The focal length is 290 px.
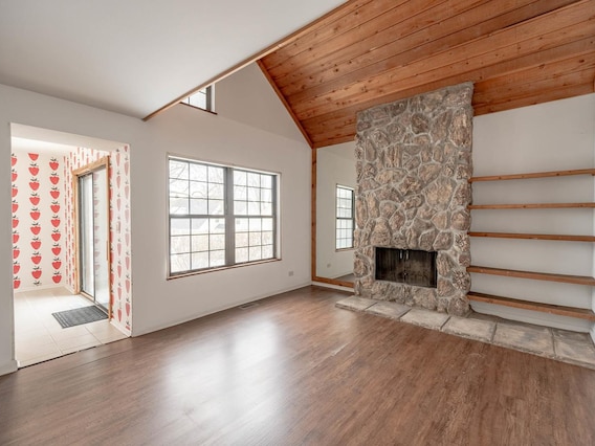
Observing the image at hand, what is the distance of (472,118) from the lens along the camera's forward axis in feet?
12.7

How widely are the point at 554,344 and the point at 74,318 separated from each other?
228 inches

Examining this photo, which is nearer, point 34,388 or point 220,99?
point 34,388

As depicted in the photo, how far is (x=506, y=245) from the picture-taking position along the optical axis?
372cm

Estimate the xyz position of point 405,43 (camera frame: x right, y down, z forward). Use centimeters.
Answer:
(134, -221, 346)

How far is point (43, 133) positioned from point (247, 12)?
101 inches

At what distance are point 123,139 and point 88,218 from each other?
232 cm

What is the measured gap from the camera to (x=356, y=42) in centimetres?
373

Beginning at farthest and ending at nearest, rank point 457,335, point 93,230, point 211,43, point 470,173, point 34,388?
1. point 93,230
2. point 470,173
3. point 457,335
4. point 34,388
5. point 211,43

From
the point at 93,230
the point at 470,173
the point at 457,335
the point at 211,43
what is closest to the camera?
the point at 211,43

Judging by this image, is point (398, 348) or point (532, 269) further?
point (532, 269)

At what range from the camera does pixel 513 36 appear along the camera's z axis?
2.98 metres

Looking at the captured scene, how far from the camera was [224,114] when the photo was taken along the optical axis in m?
4.28

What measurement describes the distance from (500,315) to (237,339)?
3431mm

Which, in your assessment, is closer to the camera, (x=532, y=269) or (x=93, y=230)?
(x=532, y=269)

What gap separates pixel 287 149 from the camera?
5.31 m

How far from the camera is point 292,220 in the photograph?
17.8 ft

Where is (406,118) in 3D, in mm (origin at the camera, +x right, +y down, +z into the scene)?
(1643, -1555, 4199)

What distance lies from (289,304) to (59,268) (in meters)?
4.68

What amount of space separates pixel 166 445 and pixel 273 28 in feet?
8.56

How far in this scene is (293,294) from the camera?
5.10m

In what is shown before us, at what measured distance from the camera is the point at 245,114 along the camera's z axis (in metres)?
4.55

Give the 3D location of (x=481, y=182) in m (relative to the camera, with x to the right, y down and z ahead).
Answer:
(2.58, -0.56, 3.88)
